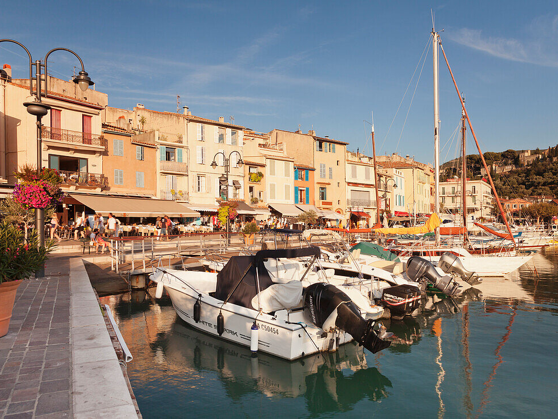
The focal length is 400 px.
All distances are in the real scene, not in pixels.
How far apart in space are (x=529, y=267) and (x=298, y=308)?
24821 mm

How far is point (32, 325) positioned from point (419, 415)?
729cm

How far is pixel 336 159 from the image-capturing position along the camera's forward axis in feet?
166

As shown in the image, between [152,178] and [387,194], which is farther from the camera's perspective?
[387,194]

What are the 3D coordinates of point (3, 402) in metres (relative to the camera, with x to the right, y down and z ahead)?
(-2.89, 2.02, 4.19)

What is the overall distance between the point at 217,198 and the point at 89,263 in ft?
67.9

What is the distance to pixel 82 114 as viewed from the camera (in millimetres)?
30211

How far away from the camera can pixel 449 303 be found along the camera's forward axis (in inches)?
685

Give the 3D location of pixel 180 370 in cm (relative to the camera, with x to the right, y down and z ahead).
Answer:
(-234, 385, 947)

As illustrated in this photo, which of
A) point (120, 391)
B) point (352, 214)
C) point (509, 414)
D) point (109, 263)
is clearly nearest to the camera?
point (120, 391)

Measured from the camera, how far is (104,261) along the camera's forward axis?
18663 millimetres

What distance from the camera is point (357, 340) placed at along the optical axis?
354 inches

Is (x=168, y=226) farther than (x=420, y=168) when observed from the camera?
No

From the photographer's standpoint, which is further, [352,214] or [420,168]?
[420,168]

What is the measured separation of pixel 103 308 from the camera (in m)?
9.25

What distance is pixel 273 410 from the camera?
7.80 meters

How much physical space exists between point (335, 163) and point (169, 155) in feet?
74.2

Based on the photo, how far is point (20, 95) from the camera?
28.1m

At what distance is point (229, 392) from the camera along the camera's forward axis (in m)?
8.47

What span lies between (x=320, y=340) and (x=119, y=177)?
26.9 meters

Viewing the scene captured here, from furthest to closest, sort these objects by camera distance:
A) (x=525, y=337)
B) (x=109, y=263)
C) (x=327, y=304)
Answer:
(x=109, y=263) → (x=525, y=337) → (x=327, y=304)

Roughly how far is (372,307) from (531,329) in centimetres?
617

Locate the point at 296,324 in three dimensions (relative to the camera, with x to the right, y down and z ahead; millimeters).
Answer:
(427, 2757, 9487)
